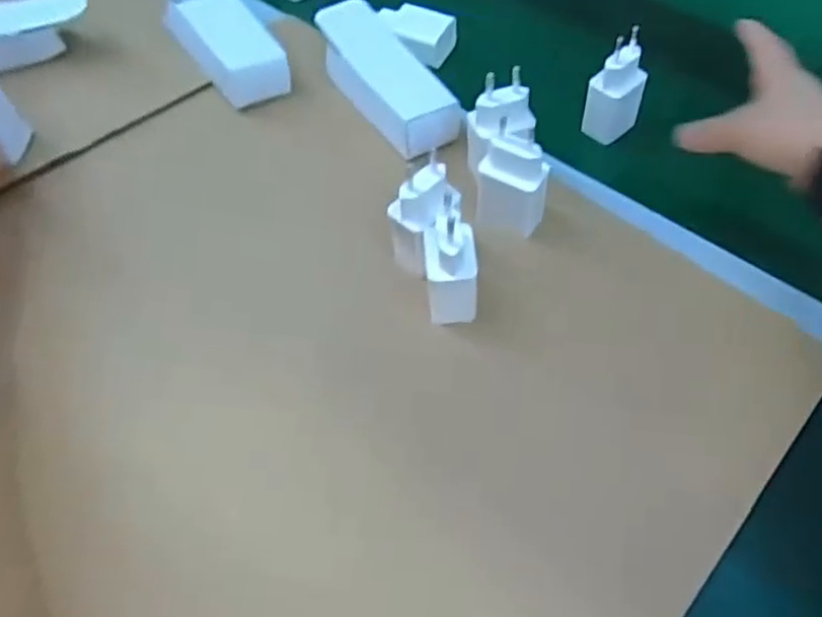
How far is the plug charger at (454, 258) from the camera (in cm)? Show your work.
Edges: (450, 192), (455, 325)
Physical span ≈ 7.4 cm
Apparent span = sqrt((455 - 450)^2 + (325 - 192)^2) = 133 px
Focal length ≈ 690 px
Distance from the camera = focal length * physical span / apparent span = 690 * 7.4 / 133 = 38.4 cm
